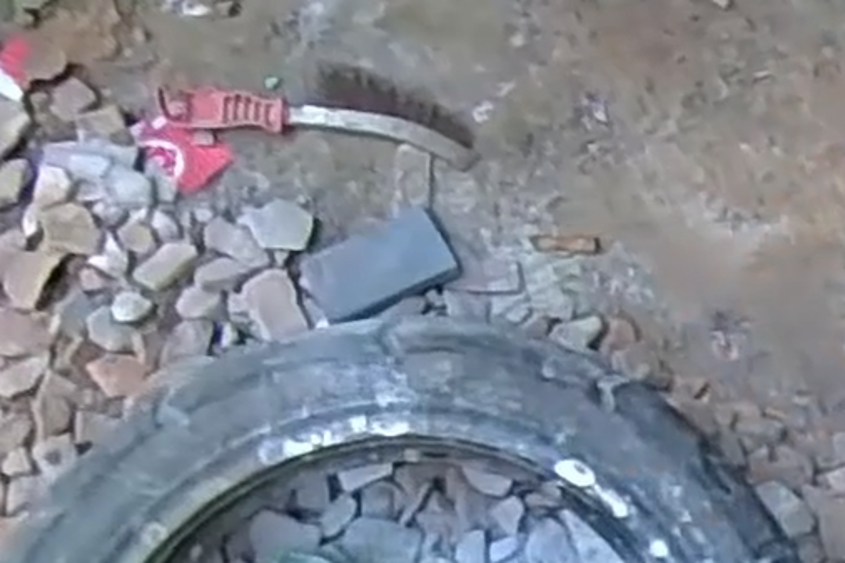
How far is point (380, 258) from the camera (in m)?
0.802
